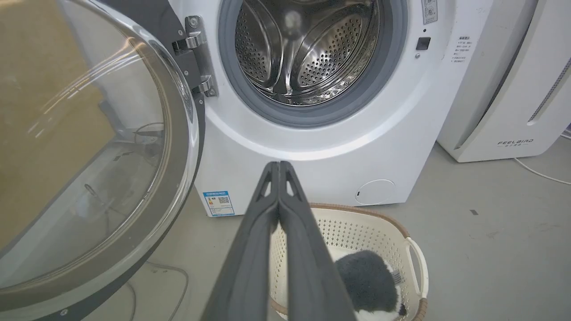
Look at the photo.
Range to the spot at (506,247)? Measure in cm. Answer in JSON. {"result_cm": 55.6}
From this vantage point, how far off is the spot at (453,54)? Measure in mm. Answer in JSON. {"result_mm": 389}
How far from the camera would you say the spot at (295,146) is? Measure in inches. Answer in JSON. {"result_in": 20.8}
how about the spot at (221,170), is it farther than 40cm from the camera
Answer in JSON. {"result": true}
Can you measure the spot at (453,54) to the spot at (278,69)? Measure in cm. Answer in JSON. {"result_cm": 53.1}
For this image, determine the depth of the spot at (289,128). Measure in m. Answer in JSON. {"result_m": 0.502}
